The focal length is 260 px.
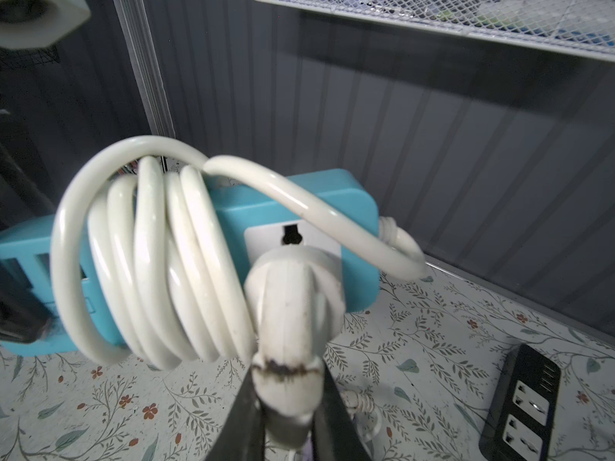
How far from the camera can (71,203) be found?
7.8 cm

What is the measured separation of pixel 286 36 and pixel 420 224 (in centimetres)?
41.6

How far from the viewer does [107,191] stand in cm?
8.5

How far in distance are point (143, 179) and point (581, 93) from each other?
48.2 cm

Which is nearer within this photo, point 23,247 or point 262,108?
point 23,247

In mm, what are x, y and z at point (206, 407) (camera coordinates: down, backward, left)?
(206, -319, 127)

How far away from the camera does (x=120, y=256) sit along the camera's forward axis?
0.250 feet

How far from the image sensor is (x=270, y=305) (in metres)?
0.070

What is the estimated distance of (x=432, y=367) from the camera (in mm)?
388

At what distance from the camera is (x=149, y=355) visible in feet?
0.273

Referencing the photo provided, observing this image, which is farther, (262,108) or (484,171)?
(262,108)

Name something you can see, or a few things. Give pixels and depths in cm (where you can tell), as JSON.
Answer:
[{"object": "white plug", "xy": [293, 287], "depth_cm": 7.1}, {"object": "cord", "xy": [181, 259]}]

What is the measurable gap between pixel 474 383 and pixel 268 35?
0.623 metres

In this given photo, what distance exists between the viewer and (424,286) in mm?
483

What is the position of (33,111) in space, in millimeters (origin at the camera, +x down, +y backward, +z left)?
(-222, -478, 549)

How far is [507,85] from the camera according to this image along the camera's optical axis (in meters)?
0.359

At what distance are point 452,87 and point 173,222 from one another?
1.452 feet

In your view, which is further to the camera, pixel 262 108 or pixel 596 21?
pixel 262 108
